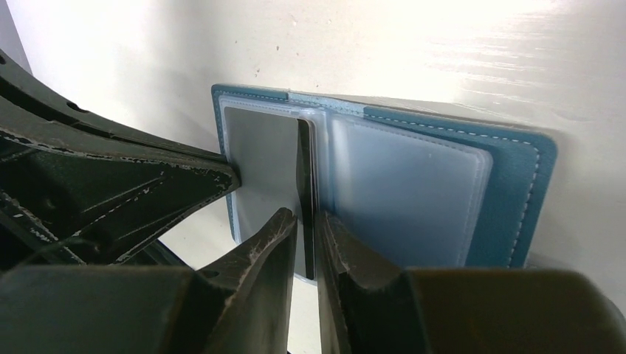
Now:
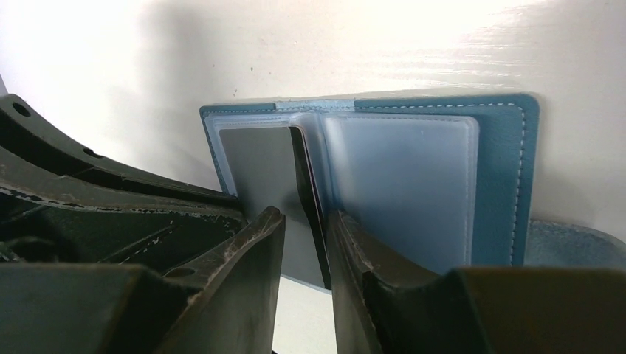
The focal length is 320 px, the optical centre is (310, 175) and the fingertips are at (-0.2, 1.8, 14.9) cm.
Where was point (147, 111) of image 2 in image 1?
[149, 73]
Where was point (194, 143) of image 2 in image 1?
[194, 107]
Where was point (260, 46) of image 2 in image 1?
[289, 22]
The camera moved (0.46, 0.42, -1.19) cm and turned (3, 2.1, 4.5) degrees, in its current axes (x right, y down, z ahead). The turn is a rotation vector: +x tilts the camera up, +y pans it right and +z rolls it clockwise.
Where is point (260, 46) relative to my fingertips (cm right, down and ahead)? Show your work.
Match in image 1: (289, 22)
Lens distortion: small
Corrected for the turn = (289, 22) rotated by (-3, -2.1, -4.5) degrees = (267, 44)
Shift in x = 267 - 260 = 7 px, too small to triangulate
Estimated depth ≈ 14.4 cm
Right of the camera = (x - centre x) · depth / focal length = (260 - 310) · 14.4 / 320 = -2.2 cm
Down from the camera = (y - centre y) · depth / focal length = (46 - 175) · 14.4 / 320 = -5.8 cm
Offset = (right, down, depth) - fingertips = (-2.2, -5.8, 14.4) - (-0.2, 1.8, 14.9) = (-2.0, -7.6, -0.5) cm
Between the fingers? no
